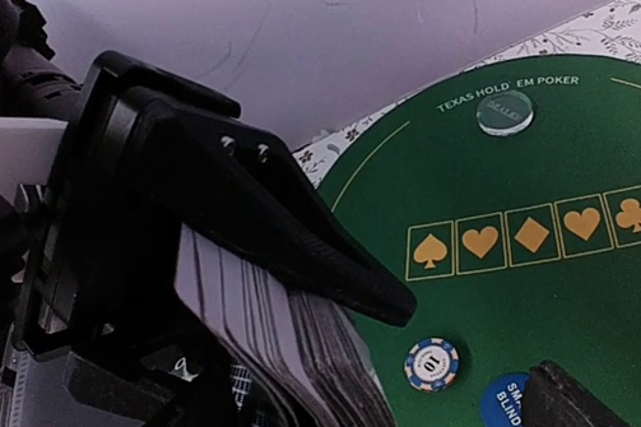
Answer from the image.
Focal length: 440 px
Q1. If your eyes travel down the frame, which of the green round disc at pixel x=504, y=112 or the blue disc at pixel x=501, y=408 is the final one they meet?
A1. The blue disc

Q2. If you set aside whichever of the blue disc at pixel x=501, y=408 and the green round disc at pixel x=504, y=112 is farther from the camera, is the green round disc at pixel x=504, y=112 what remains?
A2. No

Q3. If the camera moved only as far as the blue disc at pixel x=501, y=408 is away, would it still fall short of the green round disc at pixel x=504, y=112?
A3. Yes

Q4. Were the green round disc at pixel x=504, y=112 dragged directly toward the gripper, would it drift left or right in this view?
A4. Left

